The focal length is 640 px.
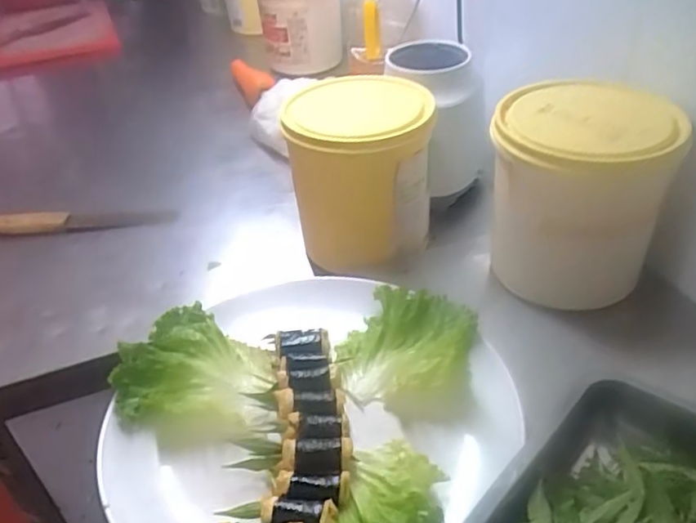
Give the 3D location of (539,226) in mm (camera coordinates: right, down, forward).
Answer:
(182, -33, 605)

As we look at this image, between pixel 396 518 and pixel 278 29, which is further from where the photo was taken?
pixel 278 29

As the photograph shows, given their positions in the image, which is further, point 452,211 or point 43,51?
point 43,51

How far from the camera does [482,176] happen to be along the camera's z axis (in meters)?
0.897

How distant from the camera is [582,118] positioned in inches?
23.43

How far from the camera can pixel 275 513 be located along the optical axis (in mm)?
467

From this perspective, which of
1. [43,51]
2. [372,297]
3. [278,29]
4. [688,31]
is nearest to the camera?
[372,297]

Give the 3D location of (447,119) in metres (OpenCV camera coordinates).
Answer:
(0.123, -0.176, 0.790)

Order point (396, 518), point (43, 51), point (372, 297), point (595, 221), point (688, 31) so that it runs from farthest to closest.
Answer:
point (43, 51) > point (688, 31) > point (372, 297) > point (595, 221) > point (396, 518)

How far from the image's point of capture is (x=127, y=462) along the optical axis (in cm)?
51.4

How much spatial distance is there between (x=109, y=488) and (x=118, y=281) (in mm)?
357

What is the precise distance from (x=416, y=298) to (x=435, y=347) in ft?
0.267

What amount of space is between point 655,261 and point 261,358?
0.418 metres

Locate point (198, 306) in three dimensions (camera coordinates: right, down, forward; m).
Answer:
(-0.146, 0.044, 0.618)

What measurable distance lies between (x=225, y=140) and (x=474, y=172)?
1.542ft

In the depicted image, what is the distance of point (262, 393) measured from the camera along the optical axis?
0.567 meters

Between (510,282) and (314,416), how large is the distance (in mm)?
257

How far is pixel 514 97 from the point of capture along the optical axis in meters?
0.636

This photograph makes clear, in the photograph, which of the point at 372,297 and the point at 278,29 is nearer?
the point at 372,297

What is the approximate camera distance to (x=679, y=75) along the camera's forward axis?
3.737 feet

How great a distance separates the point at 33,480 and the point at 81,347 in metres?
0.231

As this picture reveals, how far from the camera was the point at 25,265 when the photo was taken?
2.715 feet

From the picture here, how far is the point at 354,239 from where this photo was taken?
78.3 centimetres
